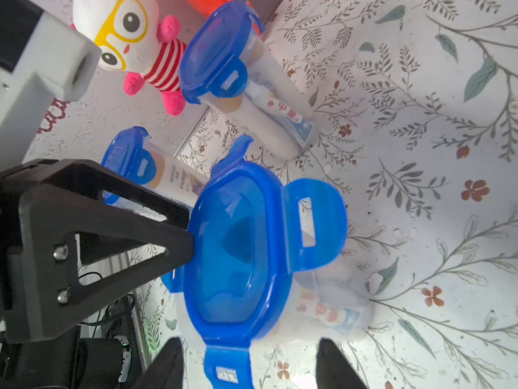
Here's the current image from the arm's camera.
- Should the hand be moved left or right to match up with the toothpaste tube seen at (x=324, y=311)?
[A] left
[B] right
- [B]
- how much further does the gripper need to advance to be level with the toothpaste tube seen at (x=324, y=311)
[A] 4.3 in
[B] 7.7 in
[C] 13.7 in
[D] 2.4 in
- [D]
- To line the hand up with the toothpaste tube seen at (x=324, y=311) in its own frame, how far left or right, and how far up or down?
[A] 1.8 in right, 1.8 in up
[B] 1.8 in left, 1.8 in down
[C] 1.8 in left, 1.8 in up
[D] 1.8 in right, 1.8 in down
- [D]
